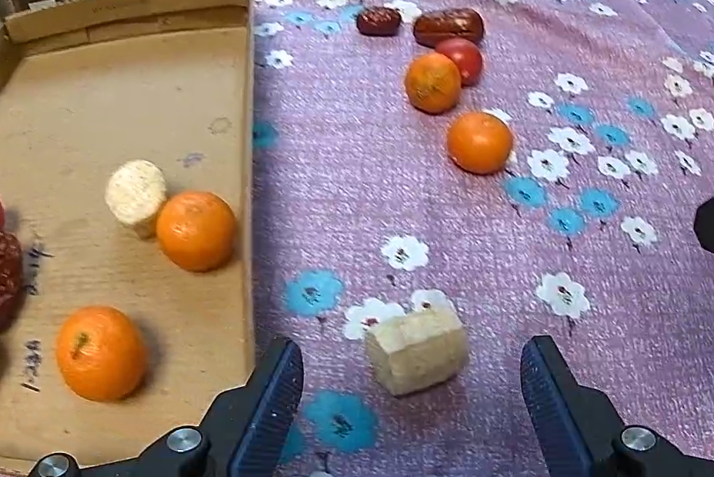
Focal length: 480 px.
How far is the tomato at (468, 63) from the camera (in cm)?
28.8
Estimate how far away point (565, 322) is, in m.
0.193
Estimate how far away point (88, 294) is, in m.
0.169
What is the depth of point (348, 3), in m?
0.330
